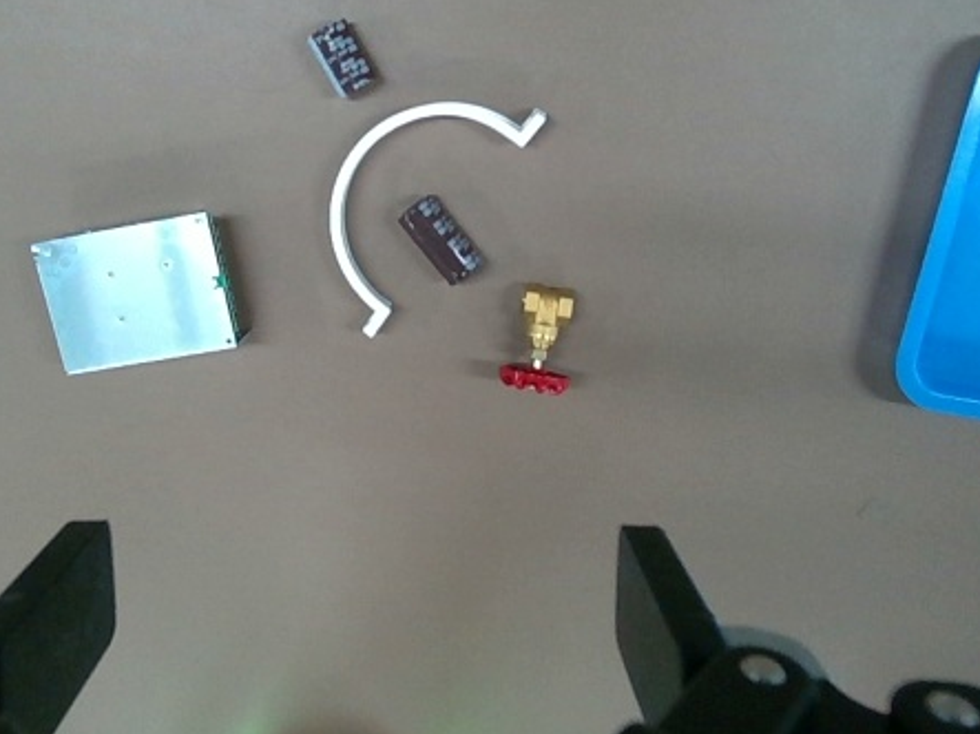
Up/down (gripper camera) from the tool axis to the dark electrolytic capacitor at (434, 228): up
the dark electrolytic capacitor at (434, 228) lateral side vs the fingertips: right
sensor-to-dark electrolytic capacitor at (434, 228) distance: 60cm
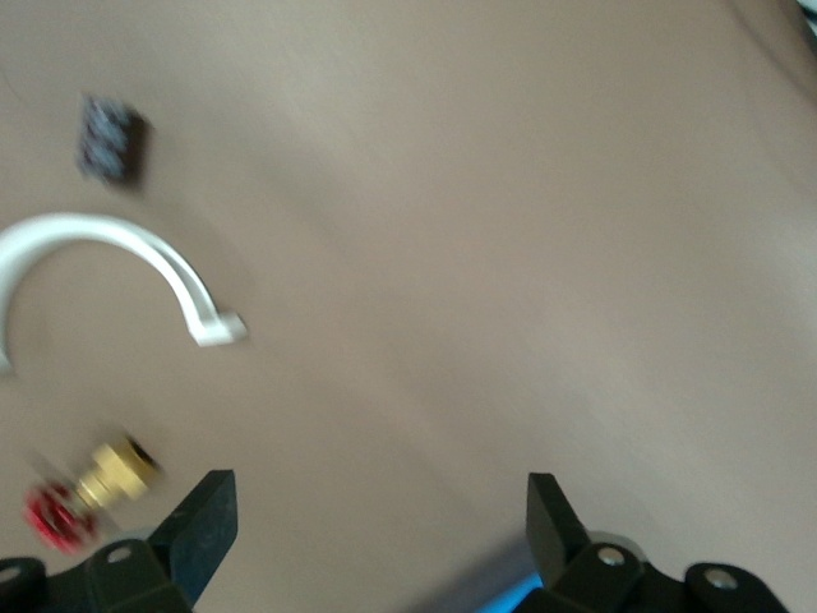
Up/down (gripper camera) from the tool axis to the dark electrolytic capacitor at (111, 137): up
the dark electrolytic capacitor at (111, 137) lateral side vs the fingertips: left
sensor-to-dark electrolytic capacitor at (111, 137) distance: 30cm
